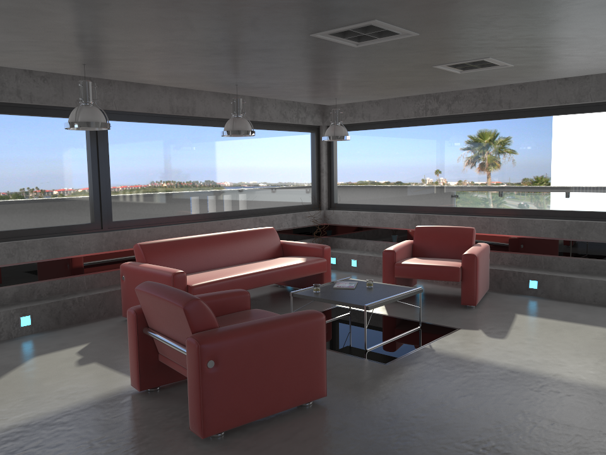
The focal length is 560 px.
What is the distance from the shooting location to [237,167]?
28.2 ft

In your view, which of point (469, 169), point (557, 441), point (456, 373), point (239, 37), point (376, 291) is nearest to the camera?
point (557, 441)

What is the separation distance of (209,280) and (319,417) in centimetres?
259

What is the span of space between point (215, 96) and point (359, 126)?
268cm

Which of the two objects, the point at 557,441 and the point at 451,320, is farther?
the point at 451,320

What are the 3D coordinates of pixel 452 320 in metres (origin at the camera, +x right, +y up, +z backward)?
(1.65, -1.03, -6.19)

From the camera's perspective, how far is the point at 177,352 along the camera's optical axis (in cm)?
392

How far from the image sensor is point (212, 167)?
8.25 m

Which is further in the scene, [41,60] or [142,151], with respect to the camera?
[142,151]

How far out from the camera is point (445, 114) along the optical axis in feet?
27.3

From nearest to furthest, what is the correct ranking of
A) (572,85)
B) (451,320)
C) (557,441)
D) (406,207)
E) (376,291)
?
(557,441), (376,291), (451,320), (572,85), (406,207)

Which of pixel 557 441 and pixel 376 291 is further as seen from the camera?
pixel 376 291

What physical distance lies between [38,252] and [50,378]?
209 centimetres

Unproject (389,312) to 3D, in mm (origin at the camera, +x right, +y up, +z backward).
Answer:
(1013, -999, -6590)

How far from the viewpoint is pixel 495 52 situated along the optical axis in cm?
476

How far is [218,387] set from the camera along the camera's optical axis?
347cm

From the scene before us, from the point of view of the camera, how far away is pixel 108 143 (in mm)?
6926

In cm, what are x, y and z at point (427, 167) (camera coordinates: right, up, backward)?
(196, 95, -881)

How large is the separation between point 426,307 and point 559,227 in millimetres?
2197

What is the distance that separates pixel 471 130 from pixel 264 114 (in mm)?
3146

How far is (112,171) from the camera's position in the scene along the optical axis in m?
7.05

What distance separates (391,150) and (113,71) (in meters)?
5.11

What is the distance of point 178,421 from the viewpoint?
3785 millimetres
